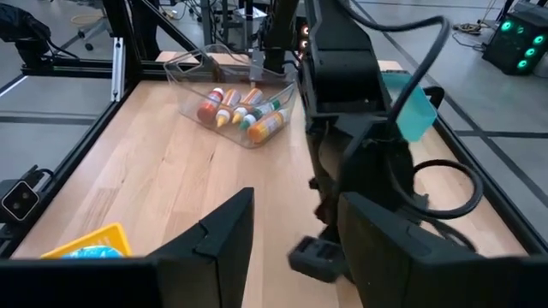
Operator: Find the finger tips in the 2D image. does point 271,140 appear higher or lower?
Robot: higher
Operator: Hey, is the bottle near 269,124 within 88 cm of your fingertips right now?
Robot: yes
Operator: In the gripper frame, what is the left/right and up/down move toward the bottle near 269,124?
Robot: 1.9 cm to the left, then 8.5 cm down
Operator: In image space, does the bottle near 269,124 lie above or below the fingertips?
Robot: above
